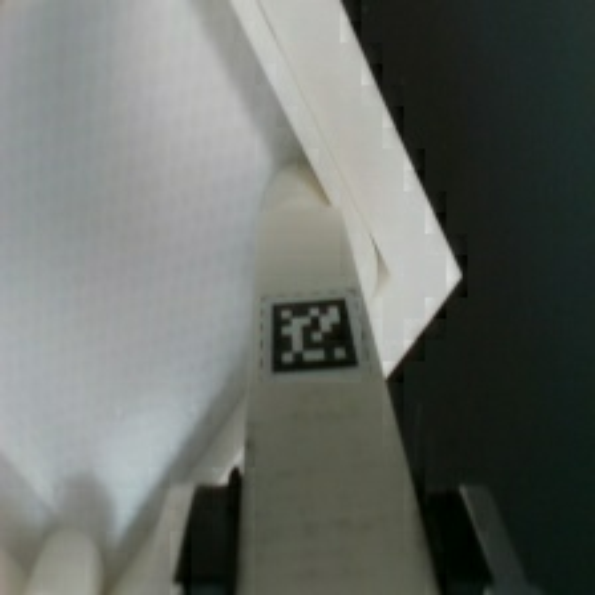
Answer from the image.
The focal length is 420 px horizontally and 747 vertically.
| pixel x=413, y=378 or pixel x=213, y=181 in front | pixel x=213, y=181 |
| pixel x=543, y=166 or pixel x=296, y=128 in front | pixel x=296, y=128 |
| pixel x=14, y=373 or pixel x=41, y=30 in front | pixel x=41, y=30 |
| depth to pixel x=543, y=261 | 19.5 cm |
